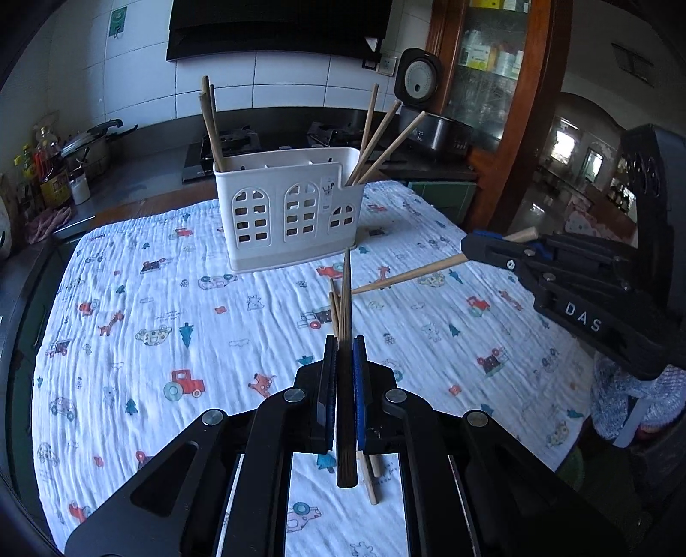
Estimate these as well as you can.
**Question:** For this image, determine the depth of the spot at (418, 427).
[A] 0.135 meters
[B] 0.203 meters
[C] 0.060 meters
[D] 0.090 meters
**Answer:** C

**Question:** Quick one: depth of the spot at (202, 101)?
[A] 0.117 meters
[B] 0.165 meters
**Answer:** B

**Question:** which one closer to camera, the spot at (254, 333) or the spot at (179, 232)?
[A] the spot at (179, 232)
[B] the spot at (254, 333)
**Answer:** B

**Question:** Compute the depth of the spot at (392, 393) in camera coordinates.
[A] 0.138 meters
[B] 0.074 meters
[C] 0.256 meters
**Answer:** B

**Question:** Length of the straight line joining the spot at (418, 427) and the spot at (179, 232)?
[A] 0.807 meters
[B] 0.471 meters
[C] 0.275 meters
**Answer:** B

